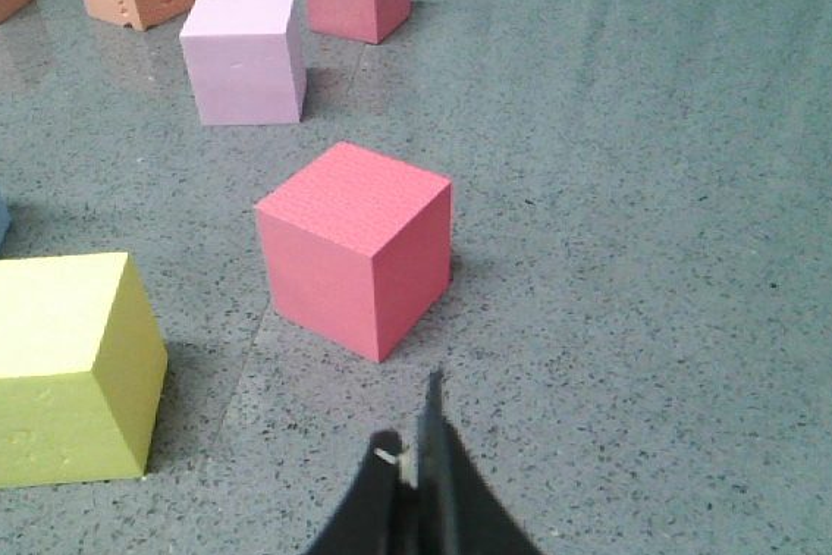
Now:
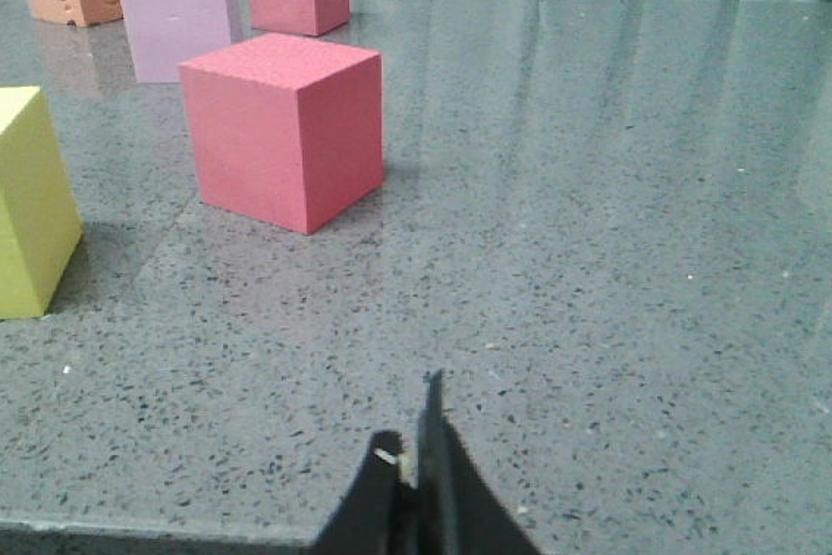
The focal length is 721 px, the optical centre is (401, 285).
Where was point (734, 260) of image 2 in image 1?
[800, 413]
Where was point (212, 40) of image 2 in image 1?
[275, 86]
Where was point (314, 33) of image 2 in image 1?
[375, 40]
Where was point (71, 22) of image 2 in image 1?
[128, 25]
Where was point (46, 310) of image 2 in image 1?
[145, 469]
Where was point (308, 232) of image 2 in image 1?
[379, 361]
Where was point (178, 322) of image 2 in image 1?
[264, 488]
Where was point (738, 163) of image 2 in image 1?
[814, 259]
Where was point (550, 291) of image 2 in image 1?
[615, 454]
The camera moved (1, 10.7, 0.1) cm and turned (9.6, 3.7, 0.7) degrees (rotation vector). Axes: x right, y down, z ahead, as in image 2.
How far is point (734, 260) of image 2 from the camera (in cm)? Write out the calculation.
In image 1: (800, 413)
Lens distortion: small
Without the rotation = (800, 413) rotated by (-9.6, -3.7, -0.7) degrees = (759, 531)
Disparity in y = 531 − 260 = 271 px
Pixels from centre = 531 − 285 = 246 px
Depth = (focal length × move down − pixels from centre × move ahead) ÷ disparity = (721 × 10.7 − 246 × 0.1) ÷ 271 = (7714.7 − 24.6) ÷ 271 = 7690.1 ÷ 271 = 28.4 cm
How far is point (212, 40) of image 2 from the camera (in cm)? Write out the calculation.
In image 1: (275, 86)
Lens distortion: small
Without the rotation = (275, 86) rotated by (-9.6, -3.7, -0.7) degrees = (229, 211)
Disparity in y = 211 − 40 = 171 px
Pixels from centre = 211 − 285 = -74 px
Depth = (focal length × move down − pixels from centre × move ahead) ÷ disparity = (721 × 10.7 − (-74) × 0.1) ÷ 171 = (7714.7 − (-7.4)) ÷ 171 = 7722.1 ÷ 171 = 45.2 cm
